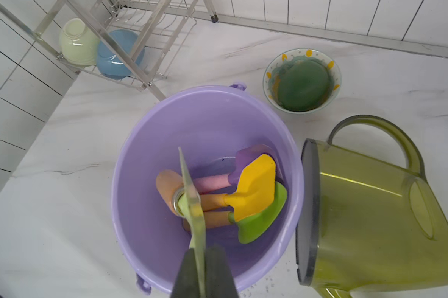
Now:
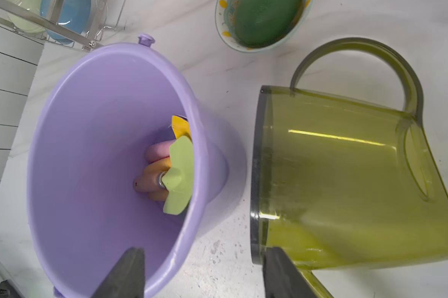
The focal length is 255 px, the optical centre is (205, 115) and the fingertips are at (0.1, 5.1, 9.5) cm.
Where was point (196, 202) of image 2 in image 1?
[295, 211]
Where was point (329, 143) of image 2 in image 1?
[361, 187]
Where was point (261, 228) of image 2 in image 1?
[313, 253]
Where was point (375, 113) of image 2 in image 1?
[390, 169]
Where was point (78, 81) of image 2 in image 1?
[174, 108]
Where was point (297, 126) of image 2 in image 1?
[338, 171]
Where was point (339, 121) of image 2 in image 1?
[364, 172]
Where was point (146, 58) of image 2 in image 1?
[246, 99]
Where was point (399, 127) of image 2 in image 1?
[406, 181]
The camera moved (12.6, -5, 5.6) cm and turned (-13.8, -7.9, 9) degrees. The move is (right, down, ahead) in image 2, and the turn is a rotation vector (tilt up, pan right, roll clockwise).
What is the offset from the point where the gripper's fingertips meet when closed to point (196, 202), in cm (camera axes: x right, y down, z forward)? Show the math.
Same point in image 1: (295, 211)
Lens distortion: small
With the camera's turn undone = (295, 211) rotated by (13.8, 7.9, -9) degrees = (340, 132)
Parallax in x = 340 − 196 = 144 px
Pixels from centre = 340 − 205 = 135 px
Depth = (focal length × move right − pixels from centre × move ahead) ÷ parallax = (255 × 12.6 − 135 × 5.6) ÷ 144 = (3213 − 756) ÷ 144 = 2457 ÷ 144 = 17.1 cm
Right of the camera ≈ -0.6 cm
Down from the camera ≈ 5.4 cm
From the fingertips = (right, down, depth) − fingertips = (-0.6, 5.4, 17.1) − (0.1, 5.1, 9.5) = (-0.7, 0.3, 7.6) cm
Between the fingers? no
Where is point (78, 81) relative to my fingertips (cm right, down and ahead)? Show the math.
Same point in image 1: (174, 108)
Lens distortion: small
With the camera's turn undone = (174, 108) rotated by (13.8, 7.9, -9) degrees = (203, 48)
Parallax in x = 203 − 78 = 125 px
Pixels from centre = 203 − 205 = -2 px
Depth = (focal length × move right − pixels from centre × move ahead) ÷ parallax = (255 × 12.6 − (-2) × 5.6) ÷ 125 = (3213 − (-11.2)) ÷ 125 = 3224.2 ÷ 125 = 25.8 cm
Right of the camera = (x − centre x) × depth ÷ focal length = (78 − 205) × 25.8 ÷ 255 = -12.8 cm
Down from the camera = (y − centre y) × depth ÷ focal length = (81 − 115) × 25.8 ÷ 255 = -3.4 cm
From the fingertips = (right, down, depth) − fingertips = (-12.8, -3.4, 25.8) − (0.1, 5.1, 9.5) = (-12.9, -8.5, 16.3) cm
Between the fingers? no
